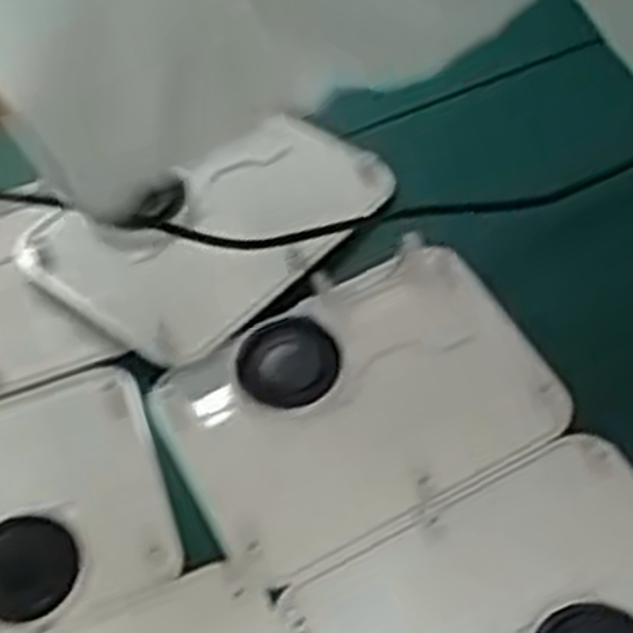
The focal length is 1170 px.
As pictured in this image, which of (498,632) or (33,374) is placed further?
(33,374)

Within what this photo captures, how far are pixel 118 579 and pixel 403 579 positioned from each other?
9.2 centimetres

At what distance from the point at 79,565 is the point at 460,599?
0.406ft

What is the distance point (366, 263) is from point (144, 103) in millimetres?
185

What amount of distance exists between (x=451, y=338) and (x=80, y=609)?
0.516ft

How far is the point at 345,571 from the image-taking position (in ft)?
1.22

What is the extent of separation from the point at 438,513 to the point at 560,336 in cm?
8.4

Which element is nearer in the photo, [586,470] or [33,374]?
[586,470]

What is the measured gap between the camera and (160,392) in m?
0.41

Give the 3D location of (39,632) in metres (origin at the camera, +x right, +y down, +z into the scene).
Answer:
(-0.087, 0.099, 0.369)

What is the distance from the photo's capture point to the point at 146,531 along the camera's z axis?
0.39 meters

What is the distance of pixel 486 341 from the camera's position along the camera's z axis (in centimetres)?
41.8

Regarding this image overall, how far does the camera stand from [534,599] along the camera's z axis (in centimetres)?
36.0

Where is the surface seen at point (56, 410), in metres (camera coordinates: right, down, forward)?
(-0.094, 0.034, 0.429)

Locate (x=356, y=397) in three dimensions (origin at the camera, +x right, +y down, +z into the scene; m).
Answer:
(0.014, 0.028, 0.411)

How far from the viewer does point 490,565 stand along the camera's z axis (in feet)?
1.21

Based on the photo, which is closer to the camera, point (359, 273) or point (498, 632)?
point (498, 632)

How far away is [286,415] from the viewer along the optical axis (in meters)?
0.41

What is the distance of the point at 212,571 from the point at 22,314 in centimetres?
13.8

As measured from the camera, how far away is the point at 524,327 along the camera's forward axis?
0.43 metres

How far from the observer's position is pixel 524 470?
386mm
